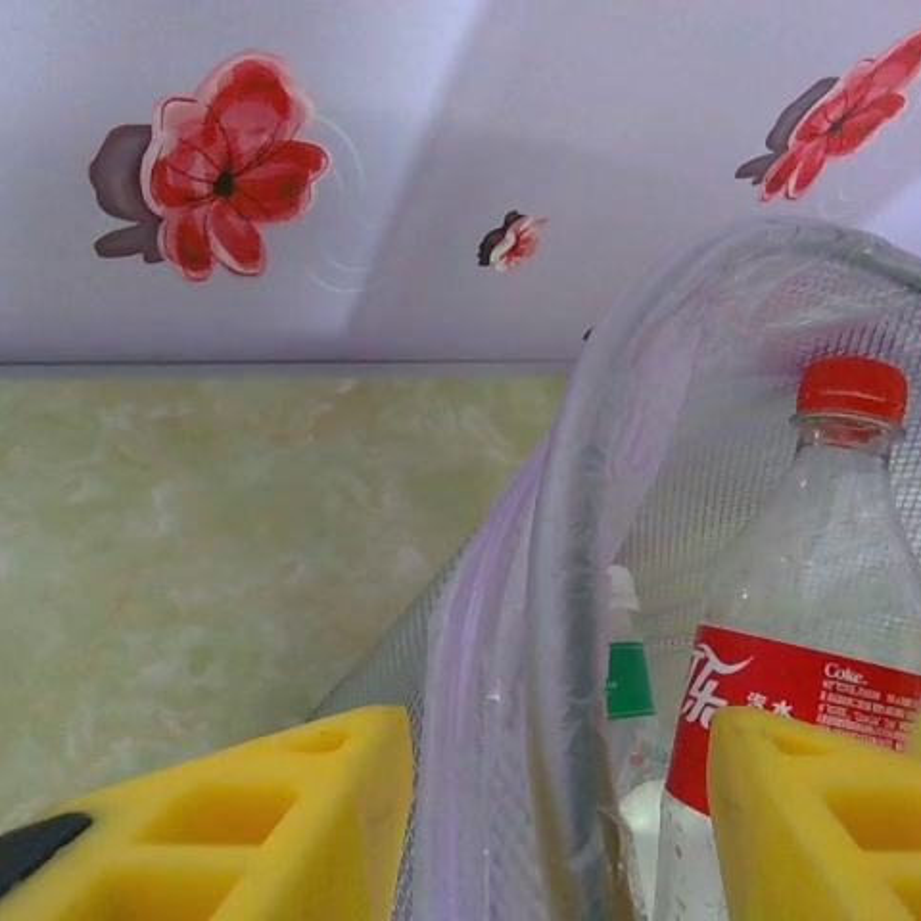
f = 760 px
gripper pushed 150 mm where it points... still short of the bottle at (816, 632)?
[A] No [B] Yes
A
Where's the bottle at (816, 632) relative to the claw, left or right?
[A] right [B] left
A
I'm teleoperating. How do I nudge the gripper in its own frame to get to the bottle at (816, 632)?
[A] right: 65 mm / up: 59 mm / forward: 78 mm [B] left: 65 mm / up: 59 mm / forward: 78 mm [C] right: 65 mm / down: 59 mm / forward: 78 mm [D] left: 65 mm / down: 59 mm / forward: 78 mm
C
